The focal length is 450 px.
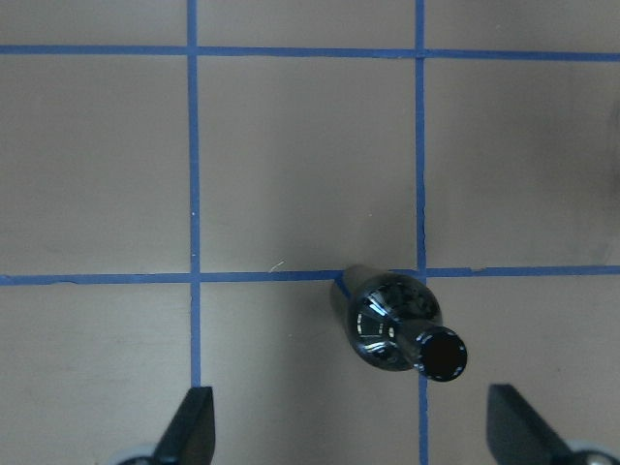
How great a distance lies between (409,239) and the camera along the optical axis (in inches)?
19.12

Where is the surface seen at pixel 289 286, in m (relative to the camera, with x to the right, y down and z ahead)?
(-0.027, 0.058, 0.477)

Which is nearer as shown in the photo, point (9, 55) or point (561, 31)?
point (9, 55)

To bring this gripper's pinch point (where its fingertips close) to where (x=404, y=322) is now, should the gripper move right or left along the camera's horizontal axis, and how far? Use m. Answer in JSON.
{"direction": "right", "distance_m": 0.045}

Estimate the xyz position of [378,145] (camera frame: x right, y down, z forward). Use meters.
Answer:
(0.069, -0.093, 0.485)

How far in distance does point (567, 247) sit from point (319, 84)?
1.072ft

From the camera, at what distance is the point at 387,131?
1.595 ft

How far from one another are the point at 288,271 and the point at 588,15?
442 mm

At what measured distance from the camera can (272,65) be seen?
0.480m

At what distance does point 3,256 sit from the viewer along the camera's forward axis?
1.511 ft

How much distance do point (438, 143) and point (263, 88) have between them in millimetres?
198

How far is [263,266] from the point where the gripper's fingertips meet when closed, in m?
0.323

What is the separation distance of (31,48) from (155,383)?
373 mm

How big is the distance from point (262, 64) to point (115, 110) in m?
0.161

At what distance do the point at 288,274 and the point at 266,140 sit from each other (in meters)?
0.145

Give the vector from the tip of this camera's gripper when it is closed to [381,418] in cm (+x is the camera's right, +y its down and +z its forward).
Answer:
(6.0, 14.2, 32.1)

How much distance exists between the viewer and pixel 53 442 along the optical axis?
46.1 centimetres

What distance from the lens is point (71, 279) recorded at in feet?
1.523

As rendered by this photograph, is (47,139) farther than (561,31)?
No

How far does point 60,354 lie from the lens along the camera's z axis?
0.462 meters

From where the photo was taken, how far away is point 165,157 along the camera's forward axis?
1.548 feet

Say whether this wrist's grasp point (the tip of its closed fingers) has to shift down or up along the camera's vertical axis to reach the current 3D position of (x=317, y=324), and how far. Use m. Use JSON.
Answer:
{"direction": "down", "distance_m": 0.040}

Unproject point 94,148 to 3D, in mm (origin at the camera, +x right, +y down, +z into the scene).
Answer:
(-230, -87, 468)

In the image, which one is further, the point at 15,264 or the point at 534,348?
the point at 534,348

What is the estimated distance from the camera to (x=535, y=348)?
493 millimetres
